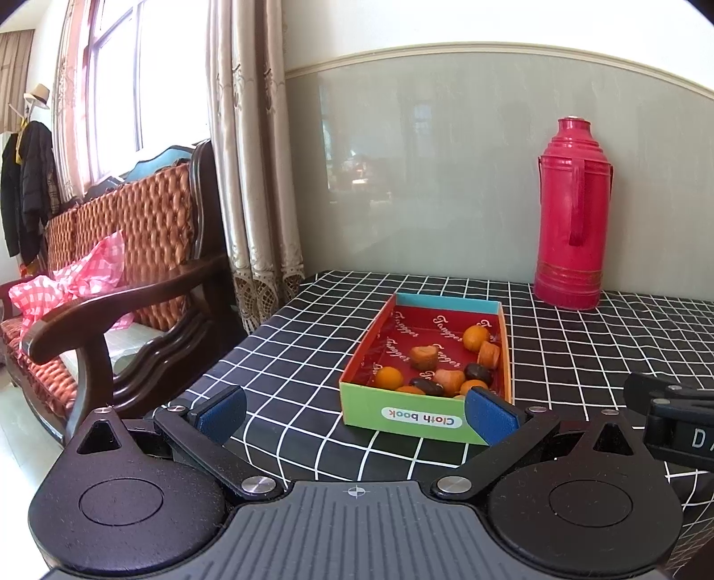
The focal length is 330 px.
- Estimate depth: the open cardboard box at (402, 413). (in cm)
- Estimated at 30.5 centimeters.
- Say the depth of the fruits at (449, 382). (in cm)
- The fruits at (449, 382) sits about 35.5 centimeters away.
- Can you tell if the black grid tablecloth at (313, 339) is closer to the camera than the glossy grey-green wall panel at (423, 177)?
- yes
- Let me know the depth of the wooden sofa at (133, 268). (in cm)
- Around 90.1 centimeters.
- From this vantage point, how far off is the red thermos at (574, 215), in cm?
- Approximately 45.5 centimeters.
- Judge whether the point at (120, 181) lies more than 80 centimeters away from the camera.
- yes
